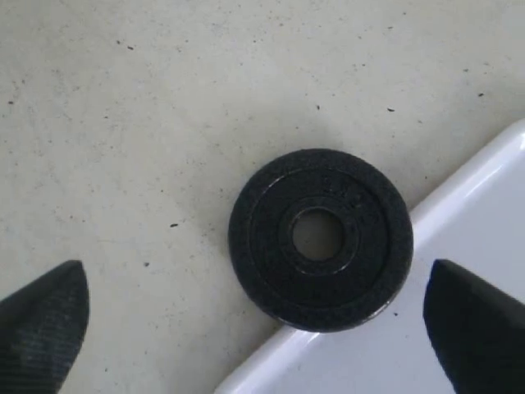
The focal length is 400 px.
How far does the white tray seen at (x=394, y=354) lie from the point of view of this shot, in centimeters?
about 21cm
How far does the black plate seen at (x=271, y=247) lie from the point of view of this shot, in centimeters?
about 20cm
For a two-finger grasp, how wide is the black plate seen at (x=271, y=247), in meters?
about 0.09m
